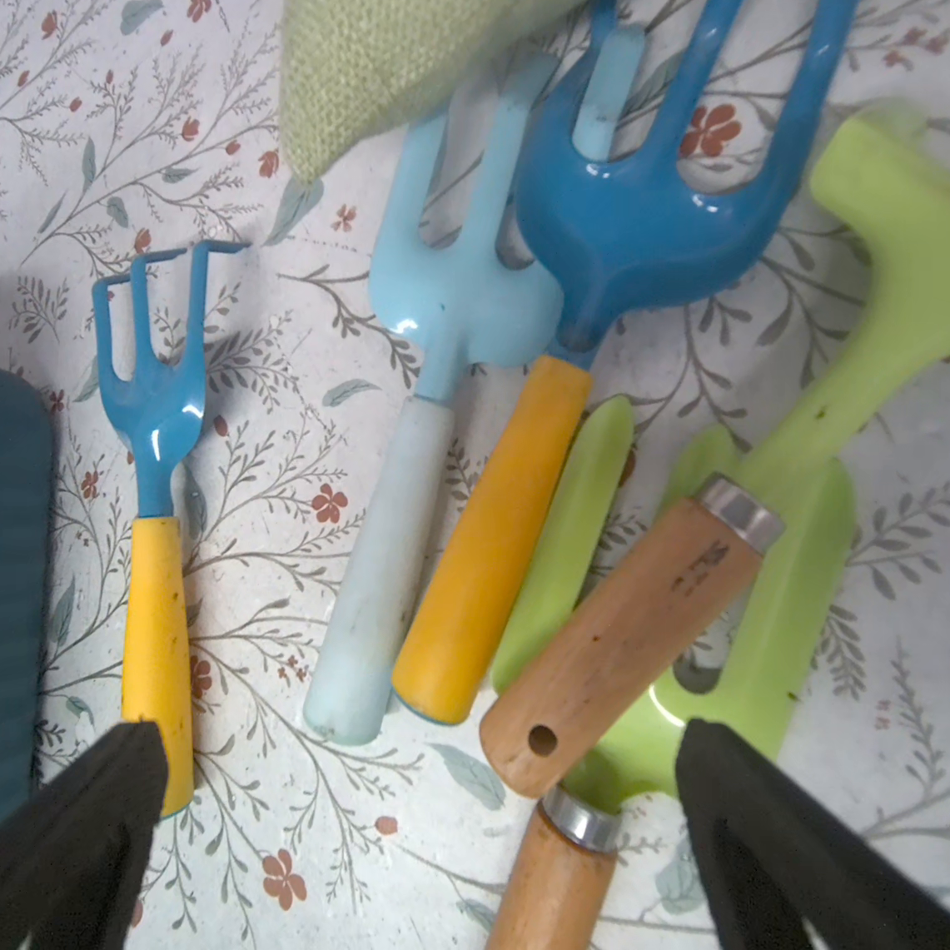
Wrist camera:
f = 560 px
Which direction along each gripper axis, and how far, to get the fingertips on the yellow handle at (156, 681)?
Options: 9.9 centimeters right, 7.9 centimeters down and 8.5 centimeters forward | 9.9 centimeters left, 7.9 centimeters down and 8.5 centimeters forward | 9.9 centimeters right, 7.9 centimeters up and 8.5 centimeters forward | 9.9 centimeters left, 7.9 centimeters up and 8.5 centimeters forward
9.9 centimeters left, 7.9 centimeters down and 8.5 centimeters forward
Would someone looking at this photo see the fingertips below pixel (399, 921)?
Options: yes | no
no
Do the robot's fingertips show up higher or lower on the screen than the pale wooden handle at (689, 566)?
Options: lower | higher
lower
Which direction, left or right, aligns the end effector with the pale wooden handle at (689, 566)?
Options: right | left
right
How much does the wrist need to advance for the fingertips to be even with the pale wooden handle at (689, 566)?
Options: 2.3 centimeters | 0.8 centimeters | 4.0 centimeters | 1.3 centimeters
4.0 centimeters
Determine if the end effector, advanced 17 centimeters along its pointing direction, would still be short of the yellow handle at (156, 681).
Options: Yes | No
No
